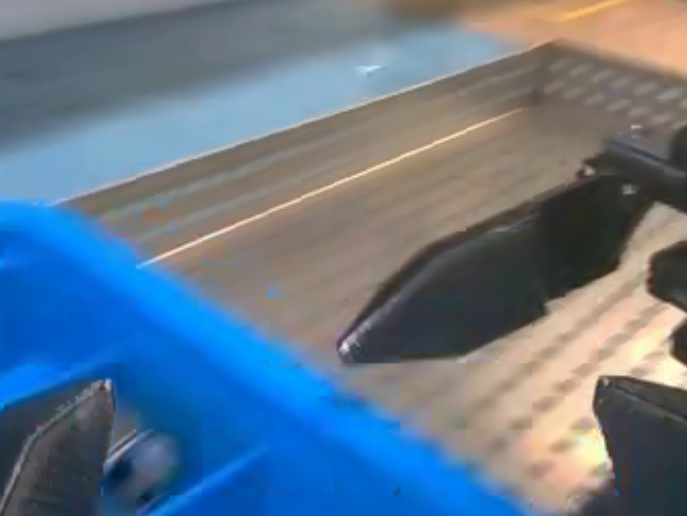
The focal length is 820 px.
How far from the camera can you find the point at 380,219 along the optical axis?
1.320ft

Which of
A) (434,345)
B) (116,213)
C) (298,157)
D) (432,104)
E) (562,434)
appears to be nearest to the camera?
(434,345)

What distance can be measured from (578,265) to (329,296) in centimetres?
15.9

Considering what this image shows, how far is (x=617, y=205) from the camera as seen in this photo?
7.44 inches

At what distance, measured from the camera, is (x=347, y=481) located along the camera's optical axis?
176mm

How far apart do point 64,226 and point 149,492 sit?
9.1cm

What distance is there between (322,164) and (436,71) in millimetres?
224

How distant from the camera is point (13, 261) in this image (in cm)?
24.8

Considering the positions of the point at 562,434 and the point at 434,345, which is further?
the point at 562,434

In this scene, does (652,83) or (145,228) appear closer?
(145,228)

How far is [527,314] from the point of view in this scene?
0.191 meters

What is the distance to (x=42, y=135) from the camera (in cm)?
45.2

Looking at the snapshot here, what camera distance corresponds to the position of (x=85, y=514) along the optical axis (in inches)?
3.41

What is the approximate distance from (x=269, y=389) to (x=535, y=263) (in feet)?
0.220

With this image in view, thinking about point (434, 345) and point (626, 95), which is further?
point (626, 95)

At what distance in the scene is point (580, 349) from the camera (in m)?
0.318

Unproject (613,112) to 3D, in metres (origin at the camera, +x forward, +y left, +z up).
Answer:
(0.542, -0.171, 0.092)

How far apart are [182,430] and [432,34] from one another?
545 mm

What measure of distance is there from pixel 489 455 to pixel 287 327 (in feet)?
0.315

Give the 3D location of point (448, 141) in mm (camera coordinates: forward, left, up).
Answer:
(501, -62, 69)

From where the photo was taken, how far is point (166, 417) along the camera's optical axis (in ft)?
0.703

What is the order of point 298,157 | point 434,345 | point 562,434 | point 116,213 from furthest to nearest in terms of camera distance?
point 298,157
point 116,213
point 562,434
point 434,345

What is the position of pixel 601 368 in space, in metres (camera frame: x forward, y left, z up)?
(0.308, -0.096, -0.042)
